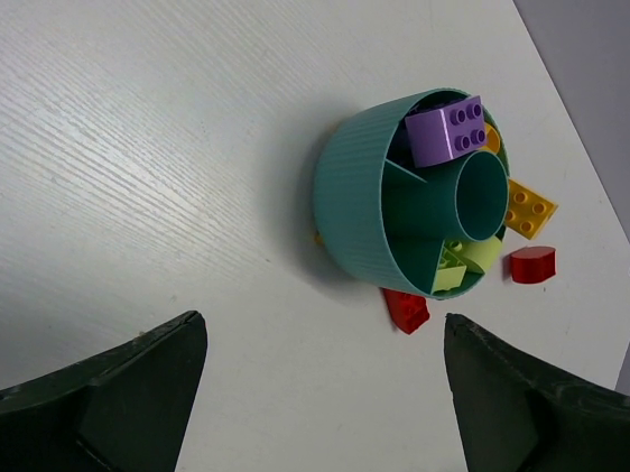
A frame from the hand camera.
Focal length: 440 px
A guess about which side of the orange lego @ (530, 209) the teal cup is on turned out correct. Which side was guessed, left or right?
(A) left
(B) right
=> A
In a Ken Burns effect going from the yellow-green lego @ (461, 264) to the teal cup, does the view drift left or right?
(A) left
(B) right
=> A
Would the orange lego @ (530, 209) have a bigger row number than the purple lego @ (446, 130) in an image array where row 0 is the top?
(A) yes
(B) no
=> A
